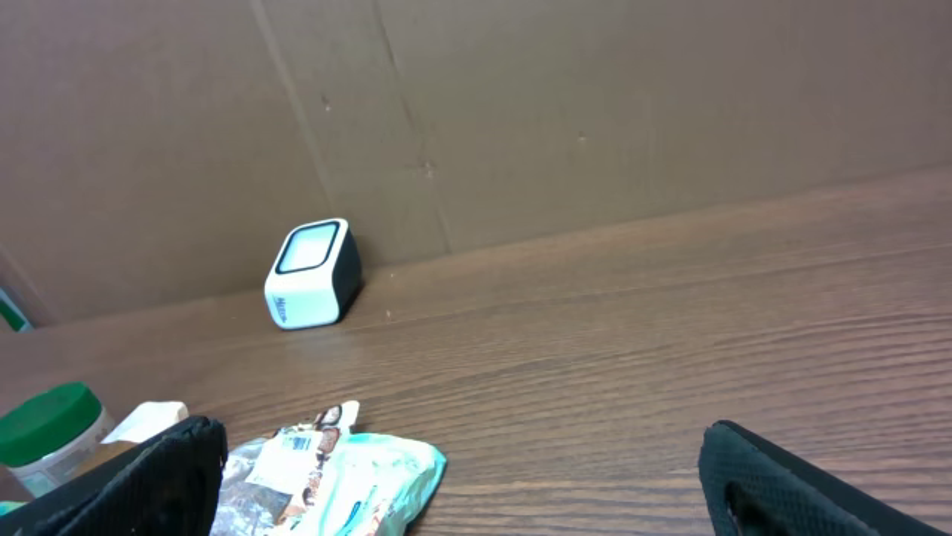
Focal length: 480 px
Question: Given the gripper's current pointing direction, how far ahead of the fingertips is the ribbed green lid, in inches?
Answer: 8

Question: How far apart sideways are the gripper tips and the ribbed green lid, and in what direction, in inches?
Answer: left by 12

